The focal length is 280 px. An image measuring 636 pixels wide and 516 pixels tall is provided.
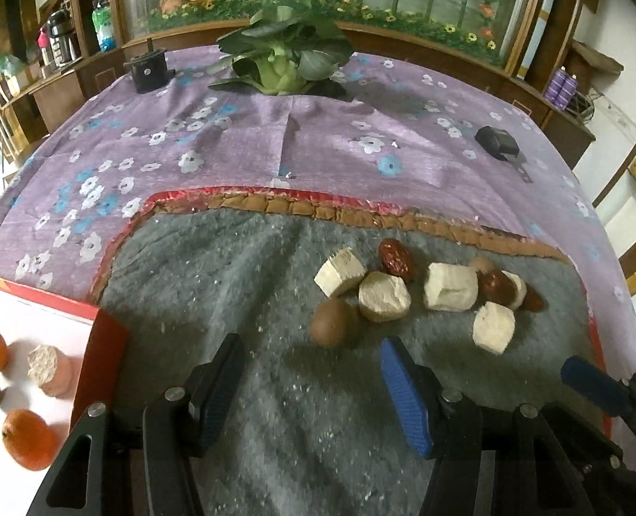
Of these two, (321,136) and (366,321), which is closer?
(366,321)

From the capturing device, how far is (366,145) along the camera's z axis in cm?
23.5

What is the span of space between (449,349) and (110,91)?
0.575 m

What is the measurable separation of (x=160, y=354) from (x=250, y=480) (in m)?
0.077

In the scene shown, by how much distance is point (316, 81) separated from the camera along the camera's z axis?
0.970 ft

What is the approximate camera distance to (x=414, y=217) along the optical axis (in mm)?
188

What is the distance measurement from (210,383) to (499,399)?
0.517ft

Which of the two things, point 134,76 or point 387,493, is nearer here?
point 387,493

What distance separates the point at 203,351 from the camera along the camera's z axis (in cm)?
12.5

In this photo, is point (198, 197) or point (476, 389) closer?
point (476, 389)

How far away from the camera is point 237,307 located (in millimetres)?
139

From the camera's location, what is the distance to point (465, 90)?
0.420 metres

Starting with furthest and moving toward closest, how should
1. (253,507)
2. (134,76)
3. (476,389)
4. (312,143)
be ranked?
(134,76) > (312,143) > (476,389) > (253,507)

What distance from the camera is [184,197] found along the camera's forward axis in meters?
0.179

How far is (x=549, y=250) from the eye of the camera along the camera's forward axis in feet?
0.605

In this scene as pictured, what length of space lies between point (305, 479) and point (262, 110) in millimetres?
318

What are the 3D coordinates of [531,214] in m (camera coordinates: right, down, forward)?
(0.227, -0.050, 0.233)

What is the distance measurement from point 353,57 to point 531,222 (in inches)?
16.71

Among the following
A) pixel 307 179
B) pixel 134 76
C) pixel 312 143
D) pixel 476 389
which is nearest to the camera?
pixel 476 389

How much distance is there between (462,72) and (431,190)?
1202 mm

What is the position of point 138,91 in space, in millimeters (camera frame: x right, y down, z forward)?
(-278, -267, 315)

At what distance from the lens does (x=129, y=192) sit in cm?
19.2

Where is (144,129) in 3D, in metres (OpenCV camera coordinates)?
(-0.194, -0.148, 0.249)
